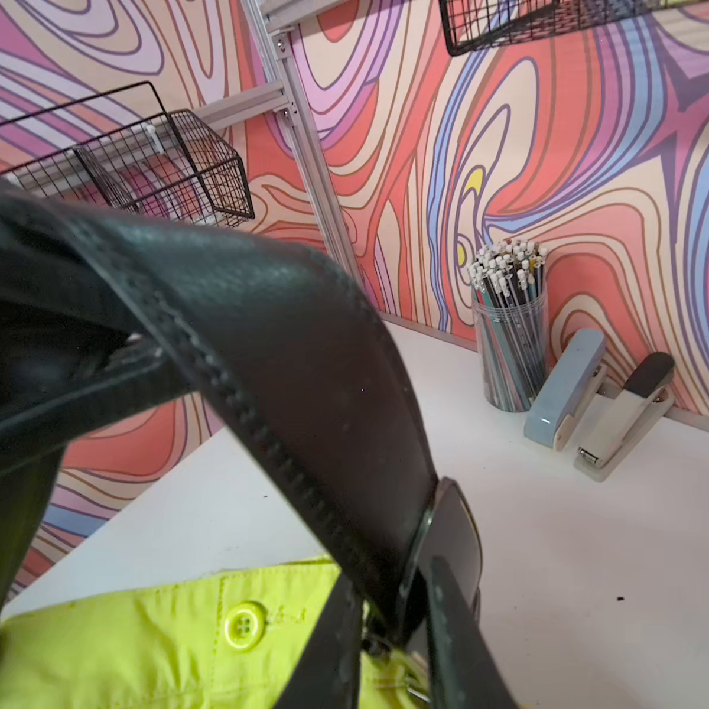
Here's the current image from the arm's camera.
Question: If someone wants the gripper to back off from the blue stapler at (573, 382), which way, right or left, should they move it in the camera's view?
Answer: Left.

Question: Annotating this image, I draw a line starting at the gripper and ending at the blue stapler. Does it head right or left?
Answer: Right.

